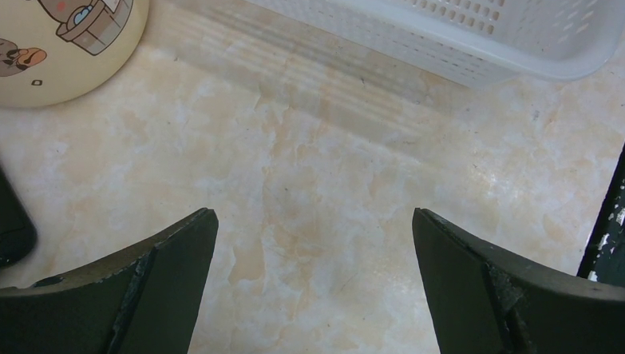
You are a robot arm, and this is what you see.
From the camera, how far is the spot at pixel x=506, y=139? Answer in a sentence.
Along the camera's viewing axis, the spot at pixel x=506, y=139 is 302 mm out.
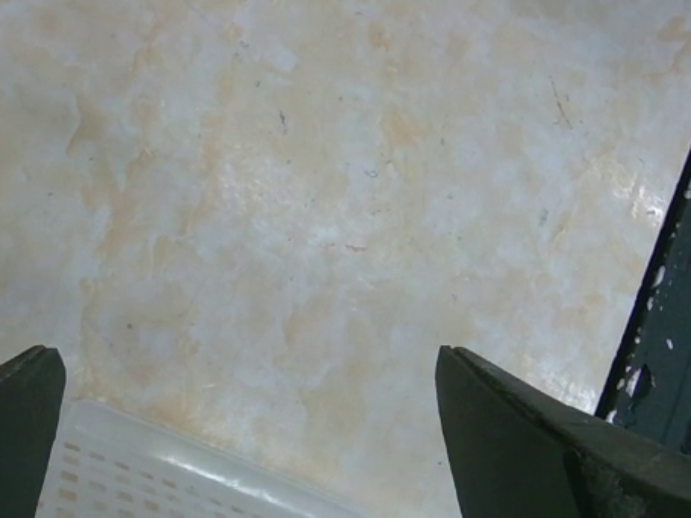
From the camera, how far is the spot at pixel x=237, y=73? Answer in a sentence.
Along the camera's viewing axis, the spot at pixel x=237, y=73 is 307 mm out.
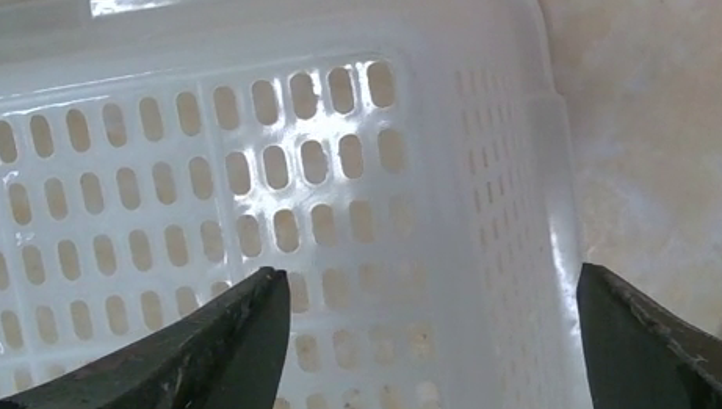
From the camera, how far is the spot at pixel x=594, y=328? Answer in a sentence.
Along the camera's viewing axis, the spot at pixel x=594, y=328 is 130 mm out.
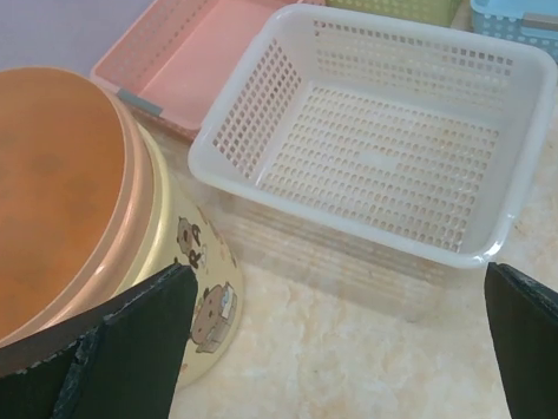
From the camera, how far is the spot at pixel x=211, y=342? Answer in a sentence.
Along the camera's viewing axis, the spot at pixel x=211, y=342 is 520 mm out.
